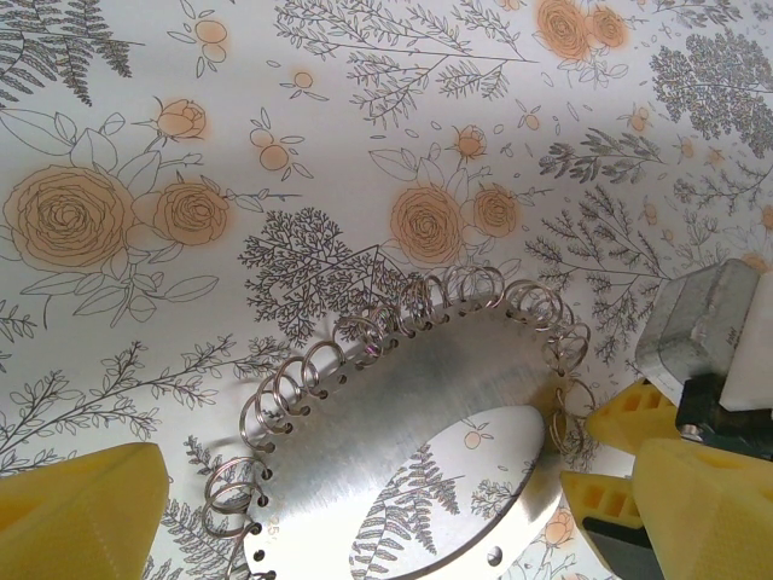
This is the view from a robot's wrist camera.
For alignment with the metal plate at x=476, y=363, what lateral step should the arm take? Reply in plain English.
Roughly 3.9 cm to the right.
how far ahead along the gripper direction is the metal plate at x=476, y=363
Reply in plain English.
Estimated 11.9 cm.
